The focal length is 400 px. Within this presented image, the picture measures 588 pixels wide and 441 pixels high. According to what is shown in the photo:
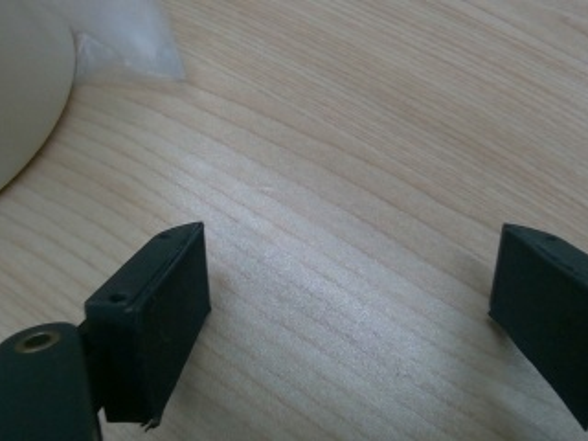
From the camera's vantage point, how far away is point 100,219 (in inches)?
4.74

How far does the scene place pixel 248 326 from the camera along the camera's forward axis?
0.105 m

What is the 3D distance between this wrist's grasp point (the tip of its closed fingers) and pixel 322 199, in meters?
0.016

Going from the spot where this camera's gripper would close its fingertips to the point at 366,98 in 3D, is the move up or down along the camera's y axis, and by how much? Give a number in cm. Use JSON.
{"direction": "up", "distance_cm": 4.8}

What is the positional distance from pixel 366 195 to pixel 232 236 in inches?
1.62

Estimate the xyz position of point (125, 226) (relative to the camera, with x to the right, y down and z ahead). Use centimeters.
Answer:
(-4.9, 0.2, 11.9)

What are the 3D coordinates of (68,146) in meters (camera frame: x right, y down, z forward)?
(-0.072, -0.024, 0.132)

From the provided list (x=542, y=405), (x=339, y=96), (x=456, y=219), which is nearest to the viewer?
(x=542, y=405)

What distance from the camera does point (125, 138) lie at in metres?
0.132

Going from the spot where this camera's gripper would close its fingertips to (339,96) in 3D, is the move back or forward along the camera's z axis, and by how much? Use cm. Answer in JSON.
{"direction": "forward", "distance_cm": 2.2}

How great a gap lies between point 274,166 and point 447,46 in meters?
0.078

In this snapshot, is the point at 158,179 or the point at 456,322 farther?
the point at 158,179

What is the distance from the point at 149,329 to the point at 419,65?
12.2 centimetres

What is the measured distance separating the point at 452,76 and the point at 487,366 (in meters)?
0.095

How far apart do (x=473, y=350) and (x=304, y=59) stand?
0.108 metres

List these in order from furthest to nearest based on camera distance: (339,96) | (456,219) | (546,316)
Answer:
(339,96) → (456,219) → (546,316)

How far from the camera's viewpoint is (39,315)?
11.0 cm

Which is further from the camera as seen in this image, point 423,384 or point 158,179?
point 158,179

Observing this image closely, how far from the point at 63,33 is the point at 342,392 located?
138 mm

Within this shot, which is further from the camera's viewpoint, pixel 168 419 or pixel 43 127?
pixel 43 127

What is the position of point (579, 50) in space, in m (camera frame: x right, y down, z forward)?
(0.103, -0.061, 0.138)

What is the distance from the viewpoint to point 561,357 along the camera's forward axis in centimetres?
7.0

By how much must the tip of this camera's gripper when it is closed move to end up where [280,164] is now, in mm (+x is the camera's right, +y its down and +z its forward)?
(-19, -24, 13)

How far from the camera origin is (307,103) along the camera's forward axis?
13.3cm

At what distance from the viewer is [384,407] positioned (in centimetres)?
9.6

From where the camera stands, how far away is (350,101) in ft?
0.436

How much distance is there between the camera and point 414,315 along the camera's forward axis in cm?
10.4
